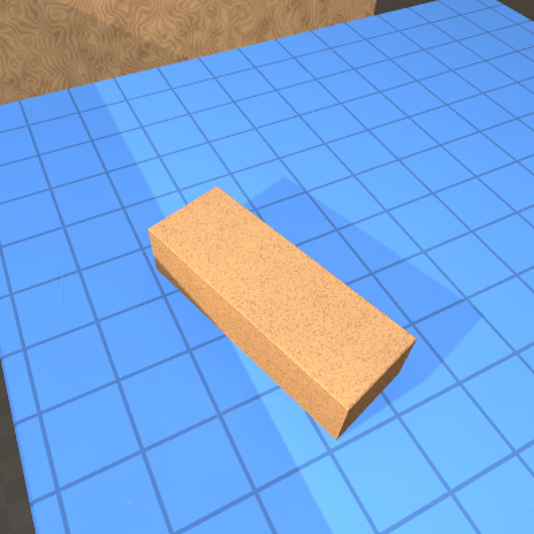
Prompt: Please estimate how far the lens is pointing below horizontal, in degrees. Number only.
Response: 52

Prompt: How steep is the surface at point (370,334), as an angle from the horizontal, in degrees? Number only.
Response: 0

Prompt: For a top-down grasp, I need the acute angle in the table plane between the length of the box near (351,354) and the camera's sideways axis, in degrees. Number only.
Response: 45

